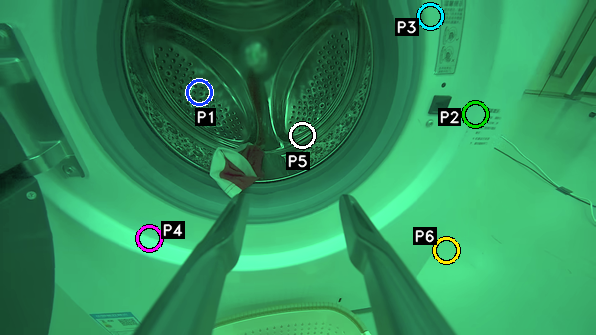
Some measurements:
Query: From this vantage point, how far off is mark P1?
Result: 54.1 cm
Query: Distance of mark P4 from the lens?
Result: 28.5 cm
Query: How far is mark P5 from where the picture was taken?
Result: 61.8 cm
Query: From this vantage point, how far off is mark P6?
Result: 67.4 cm
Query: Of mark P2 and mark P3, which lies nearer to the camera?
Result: mark P3
